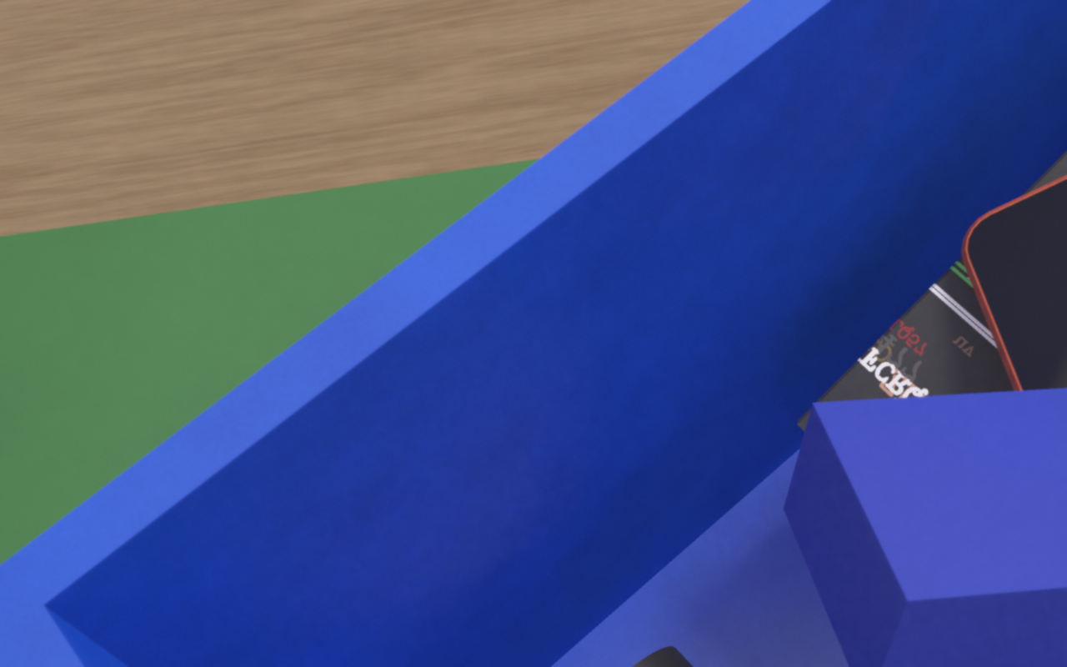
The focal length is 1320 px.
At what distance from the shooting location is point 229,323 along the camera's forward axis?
501mm

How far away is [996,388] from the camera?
32.3 cm

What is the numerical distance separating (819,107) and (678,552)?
189 mm

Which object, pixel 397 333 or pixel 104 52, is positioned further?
pixel 104 52

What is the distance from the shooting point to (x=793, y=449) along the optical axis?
17.31 inches

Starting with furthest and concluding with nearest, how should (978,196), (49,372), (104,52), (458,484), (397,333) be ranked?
(104,52)
(49,372)
(978,196)
(458,484)
(397,333)

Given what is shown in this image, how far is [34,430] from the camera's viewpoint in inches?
19.21

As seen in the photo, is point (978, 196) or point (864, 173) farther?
point (978, 196)

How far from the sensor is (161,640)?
0.801 ft

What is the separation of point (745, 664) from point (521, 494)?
0.14 meters

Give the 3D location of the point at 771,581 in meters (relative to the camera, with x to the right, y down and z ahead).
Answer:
(0.076, 0.079, 0.422)

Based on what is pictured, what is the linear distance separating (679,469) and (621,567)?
0.04 m

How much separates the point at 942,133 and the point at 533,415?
5.37 inches

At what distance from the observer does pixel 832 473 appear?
24.6 centimetres

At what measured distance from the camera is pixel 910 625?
221 mm

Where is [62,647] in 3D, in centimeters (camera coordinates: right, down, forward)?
(-7.4, 4.9, 20.8)

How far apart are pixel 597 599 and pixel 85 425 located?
207mm

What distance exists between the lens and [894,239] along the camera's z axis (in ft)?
1.21

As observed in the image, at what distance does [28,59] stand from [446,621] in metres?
0.71

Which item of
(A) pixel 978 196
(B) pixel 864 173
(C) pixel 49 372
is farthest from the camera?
(C) pixel 49 372

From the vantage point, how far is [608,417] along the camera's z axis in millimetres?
316

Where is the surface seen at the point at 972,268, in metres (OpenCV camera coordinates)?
(0.106, -0.016, 0.321)
